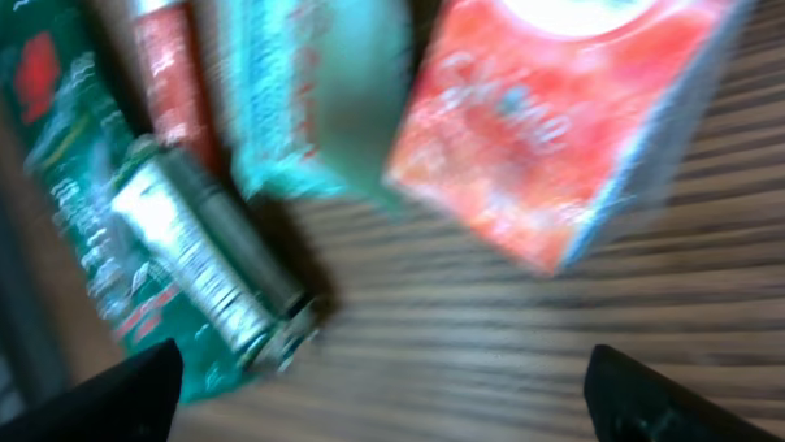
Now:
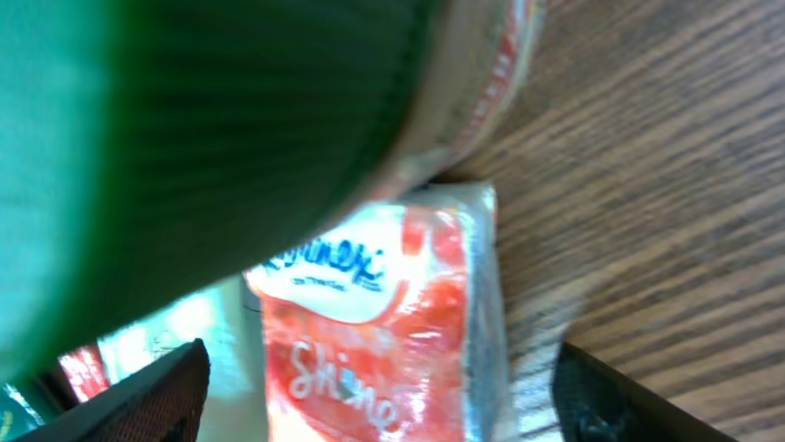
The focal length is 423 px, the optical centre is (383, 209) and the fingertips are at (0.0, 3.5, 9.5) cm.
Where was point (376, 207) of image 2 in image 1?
out of view
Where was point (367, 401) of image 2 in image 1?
[533, 115]
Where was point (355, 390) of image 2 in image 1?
[520, 106]
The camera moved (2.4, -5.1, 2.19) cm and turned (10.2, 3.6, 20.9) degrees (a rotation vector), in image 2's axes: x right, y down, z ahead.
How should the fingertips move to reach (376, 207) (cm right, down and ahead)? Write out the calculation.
In image 1: out of view, so can't triangulate
Estimated depth ≈ 8.0 cm
Right of the camera = (x - centre x) × depth / focal length = (376 - 383) × 8.0 / 423 = -0.1 cm
Down from the camera = (y - centre y) × depth / focal length = (207 - 209) × 8.0 / 423 = 0.0 cm
Offset = (right, down, depth) - fingertips = (-0.1, 0.0, 8.0) - (0.0, 3.5, 9.5) = (-0.1, -3.5, -1.5) cm
If I closed now, would that point be between the fingertips? no
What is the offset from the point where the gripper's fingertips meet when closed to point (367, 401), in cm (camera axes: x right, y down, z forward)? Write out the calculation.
In image 1: (533, 115)
Lens distortion: small
With the camera's turn undone = (533, 115) rotated by (-10.2, -3.6, -20.9) degrees = (472, 151)
Parallax in y = 151 - 401 = -250 px
Pixels from centre = 151 - 209 = -58 px
Depth = (focal length × move down - pixels from centre × move ahead) / parallax = (423 × (-5.1) - (-58) × 2.19) / (-250) = (-2157.3 - (-127.02)) / (-250) = -2030.28 / (-250) = 8.1 cm
Right of the camera = (x - centre x) × depth / focal length = (367 - 383) × 8.1 / 423 = -0.3 cm
Down from the camera = (y - centre y) × depth / focal length = (401 - 209) × 8.1 / 423 = 3.7 cm
Offset = (right, down, depth) - fingertips = (-0.3, 3.7, 8.1) - (0.0, 3.5, 9.5) = (-0.3, 0.2, -1.4) cm
If I closed now, would that point be between the fingertips? yes
